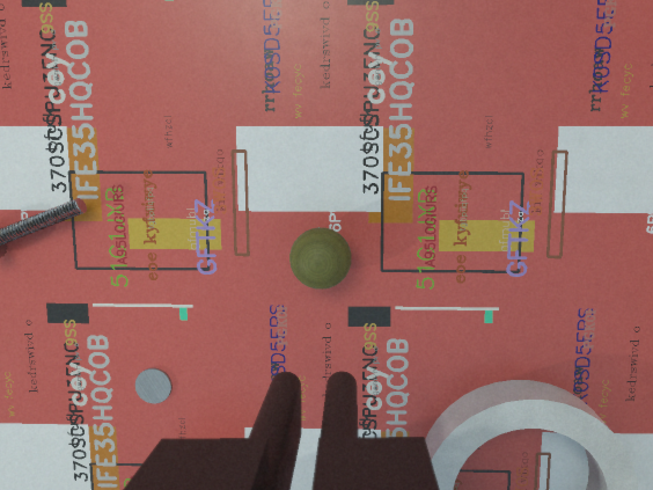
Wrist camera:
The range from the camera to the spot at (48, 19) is 272 millimeters.
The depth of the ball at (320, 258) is 247 millimeters.
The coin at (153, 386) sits 293 millimeters from the camera.
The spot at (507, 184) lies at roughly 263 millimeters from the camera.
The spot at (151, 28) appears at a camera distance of 268 millimeters.
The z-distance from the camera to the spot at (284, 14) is 261 millimeters.
